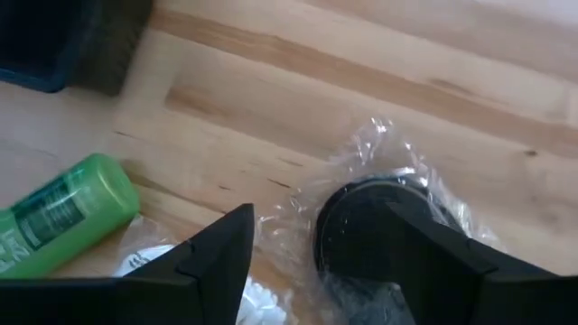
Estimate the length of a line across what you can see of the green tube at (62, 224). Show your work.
Real span ≈ 3.6 cm
Endpoints: (40, 189), (79, 252)
Apparent span = sqrt((79 - 40)^2 + (252 - 189)^2) = 74 px
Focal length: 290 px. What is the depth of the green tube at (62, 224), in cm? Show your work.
Distance from the camera = focal length * real span / apparent span = 290 * 3.6 / 74 = 14.1 cm
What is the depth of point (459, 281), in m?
0.064
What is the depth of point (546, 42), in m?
0.168
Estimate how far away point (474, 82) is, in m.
0.166
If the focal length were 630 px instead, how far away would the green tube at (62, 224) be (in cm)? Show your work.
Distance from the camera = focal length * real span / apparent span = 630 * 3.6 / 74 = 30.6 cm
